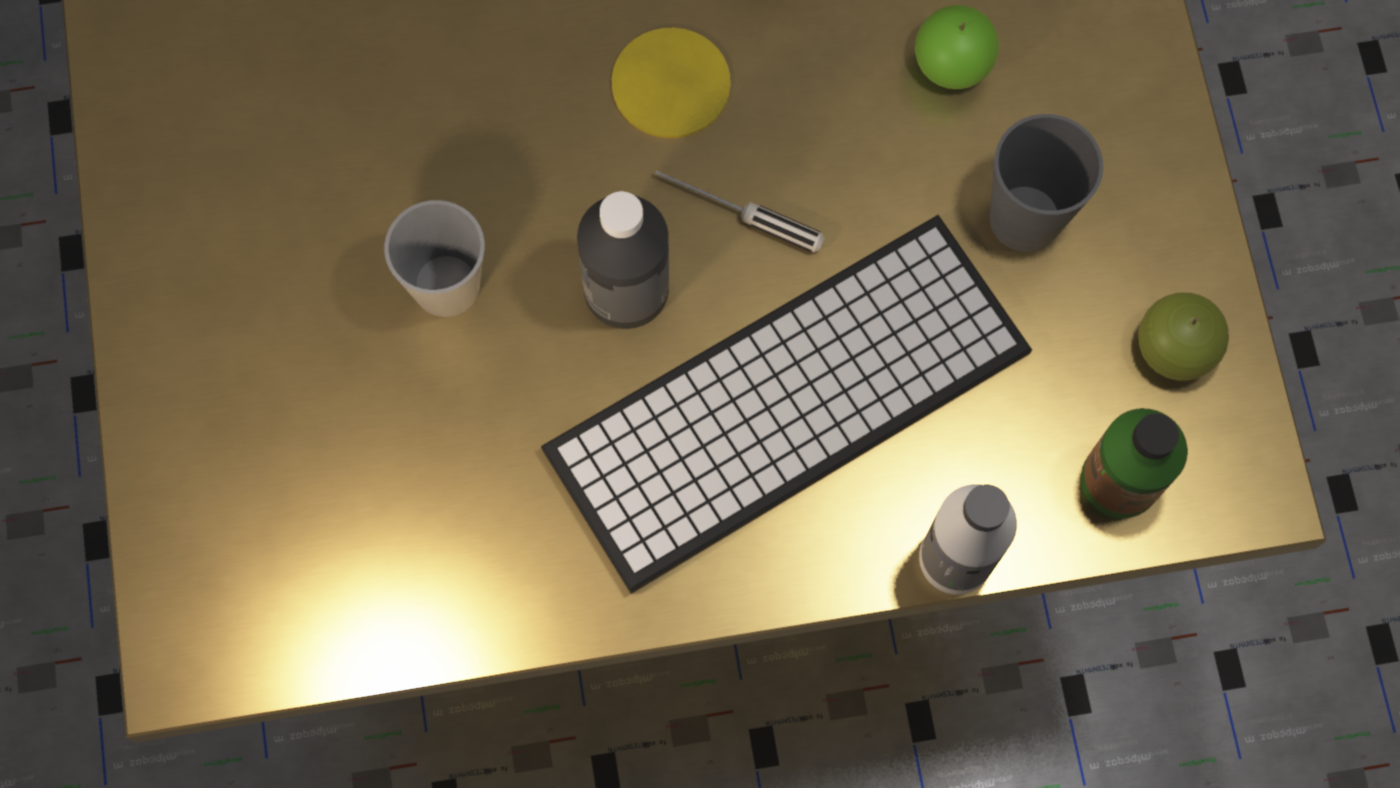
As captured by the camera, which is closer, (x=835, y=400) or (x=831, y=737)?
(x=835, y=400)

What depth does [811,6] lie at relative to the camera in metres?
1.685

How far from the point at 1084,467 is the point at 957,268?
0.596 ft

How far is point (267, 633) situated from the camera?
1530mm

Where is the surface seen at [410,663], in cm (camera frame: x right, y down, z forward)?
(-21.2, 19.7, 152.5)

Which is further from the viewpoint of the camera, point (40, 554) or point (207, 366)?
point (40, 554)

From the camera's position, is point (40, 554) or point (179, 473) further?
point (40, 554)

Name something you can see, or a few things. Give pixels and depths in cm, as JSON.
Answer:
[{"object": "screwdriver", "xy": [768, 221], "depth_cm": 161.2}]

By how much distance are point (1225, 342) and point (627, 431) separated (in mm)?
451

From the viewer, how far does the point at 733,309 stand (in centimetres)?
160.8

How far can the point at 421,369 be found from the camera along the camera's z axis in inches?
62.63

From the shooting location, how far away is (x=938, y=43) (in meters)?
1.615

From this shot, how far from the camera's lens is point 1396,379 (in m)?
2.329

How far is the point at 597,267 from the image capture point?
4.907 feet

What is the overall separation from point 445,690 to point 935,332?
456mm

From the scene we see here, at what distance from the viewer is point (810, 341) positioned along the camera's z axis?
158.6cm

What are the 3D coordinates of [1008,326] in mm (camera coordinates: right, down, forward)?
(236, -52, 1592)

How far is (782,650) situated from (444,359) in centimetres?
76.0
